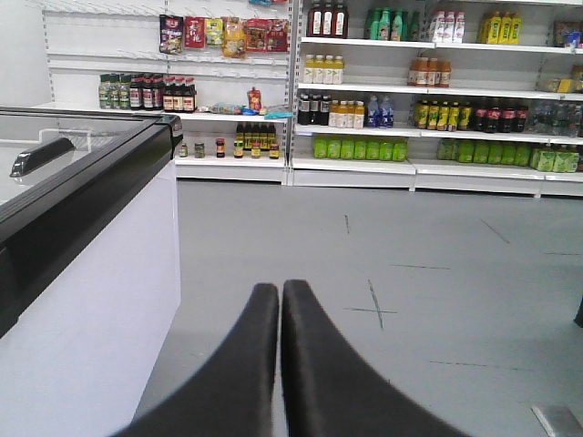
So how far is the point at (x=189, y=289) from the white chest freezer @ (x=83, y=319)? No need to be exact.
Roughly 128 cm

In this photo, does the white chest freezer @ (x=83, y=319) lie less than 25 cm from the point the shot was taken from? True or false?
False

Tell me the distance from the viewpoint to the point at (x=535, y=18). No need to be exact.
Roughly 315 cm

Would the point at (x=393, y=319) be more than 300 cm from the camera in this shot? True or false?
False

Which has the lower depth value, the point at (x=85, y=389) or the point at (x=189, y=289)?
The point at (x=85, y=389)

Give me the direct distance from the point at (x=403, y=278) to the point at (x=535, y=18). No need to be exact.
Roughly 231 cm

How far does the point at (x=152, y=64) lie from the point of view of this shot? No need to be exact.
Roughly 333 cm

